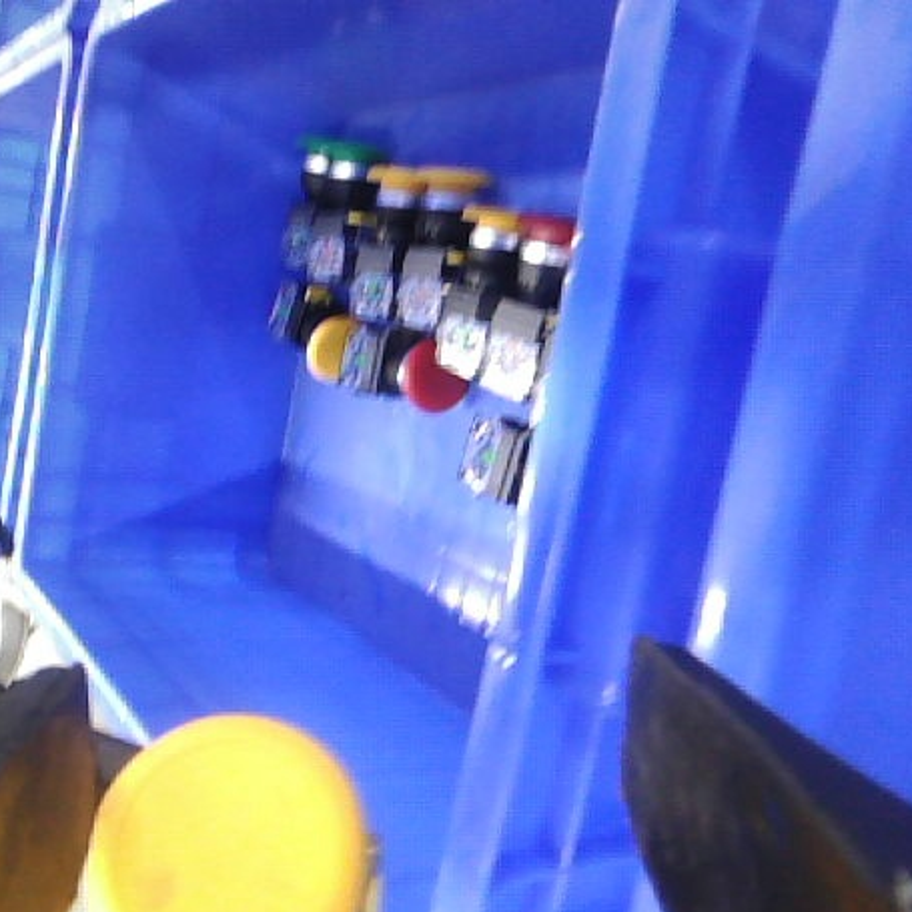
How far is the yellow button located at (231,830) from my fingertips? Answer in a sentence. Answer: The gap from the gripper tips to the yellow button located at (231,830) is around 2.2 centimetres.
